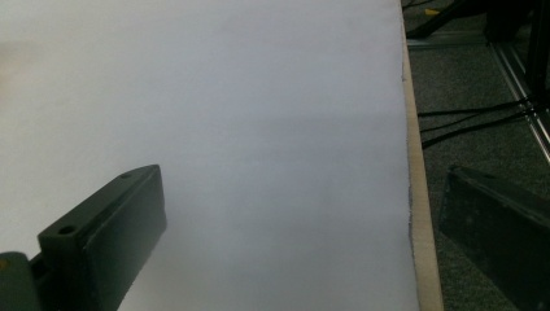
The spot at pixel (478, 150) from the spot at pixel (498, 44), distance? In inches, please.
~23.4 in
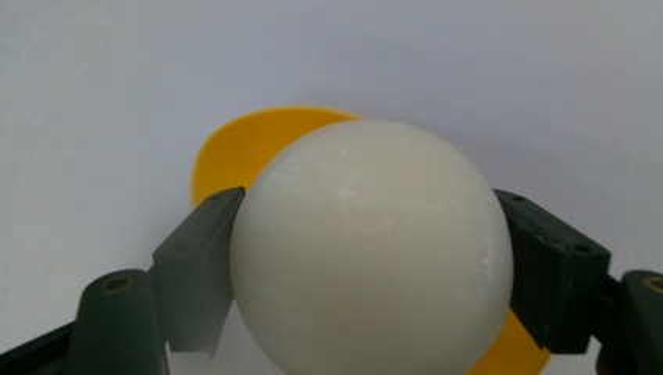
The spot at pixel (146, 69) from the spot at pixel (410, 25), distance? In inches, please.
~6.5 in
